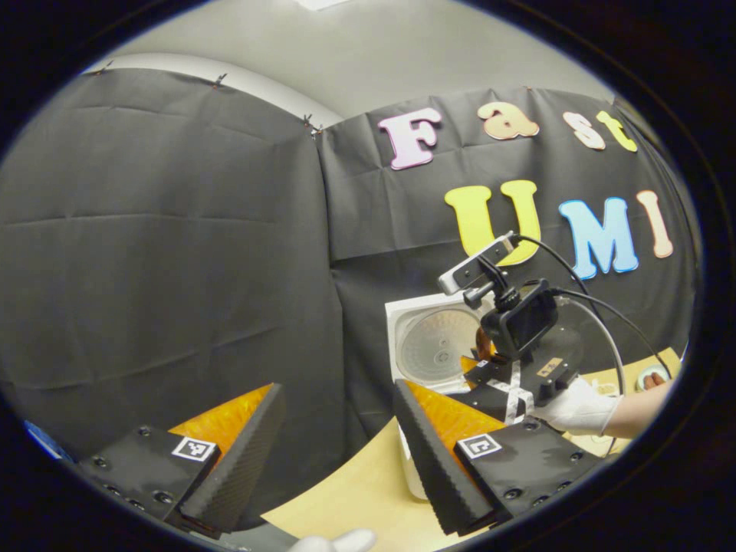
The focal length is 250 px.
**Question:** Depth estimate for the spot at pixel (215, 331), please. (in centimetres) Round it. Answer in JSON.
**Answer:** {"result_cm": 56}

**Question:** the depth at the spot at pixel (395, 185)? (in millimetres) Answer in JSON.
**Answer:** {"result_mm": 952}

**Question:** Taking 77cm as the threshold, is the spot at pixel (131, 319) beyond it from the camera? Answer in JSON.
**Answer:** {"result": false}

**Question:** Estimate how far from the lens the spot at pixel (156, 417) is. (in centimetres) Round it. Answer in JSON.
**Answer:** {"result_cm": 34}

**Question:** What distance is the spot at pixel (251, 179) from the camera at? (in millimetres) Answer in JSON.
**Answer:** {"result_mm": 735}

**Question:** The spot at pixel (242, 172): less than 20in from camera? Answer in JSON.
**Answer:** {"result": false}

